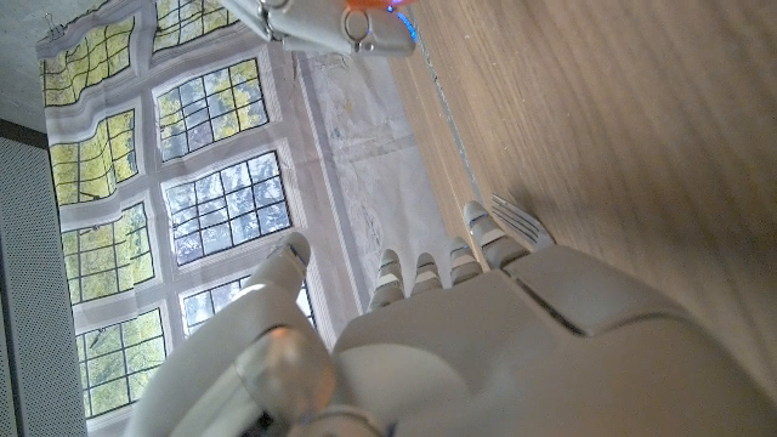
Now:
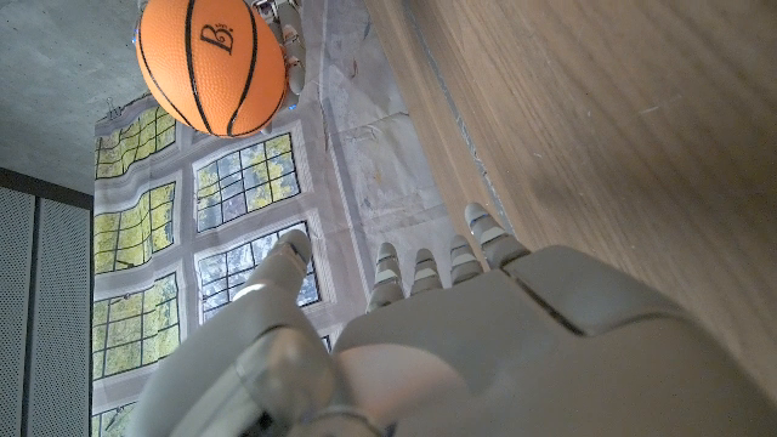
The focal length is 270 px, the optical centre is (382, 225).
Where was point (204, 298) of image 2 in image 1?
[174, 226]
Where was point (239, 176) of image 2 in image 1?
[204, 104]
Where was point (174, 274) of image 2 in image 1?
[141, 204]
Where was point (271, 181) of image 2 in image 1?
[237, 109]
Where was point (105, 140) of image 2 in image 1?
[49, 63]
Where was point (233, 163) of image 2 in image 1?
[197, 89]
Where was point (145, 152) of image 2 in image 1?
[97, 76]
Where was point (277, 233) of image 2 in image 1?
[246, 163]
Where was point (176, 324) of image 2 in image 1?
[148, 252]
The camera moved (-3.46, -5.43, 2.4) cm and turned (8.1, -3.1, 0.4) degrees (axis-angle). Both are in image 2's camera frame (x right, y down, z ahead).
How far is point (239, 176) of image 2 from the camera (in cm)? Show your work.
Same point in image 1: (204, 104)
Lens distortion: small, but non-square pixels can throw off triangulation
Estimated depth: about 65.7 cm
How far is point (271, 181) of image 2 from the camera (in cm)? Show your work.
Same point in image 1: (237, 109)
Lens distortion: small, but non-square pixels can throw off triangulation
Estimated depth: about 63.4 cm
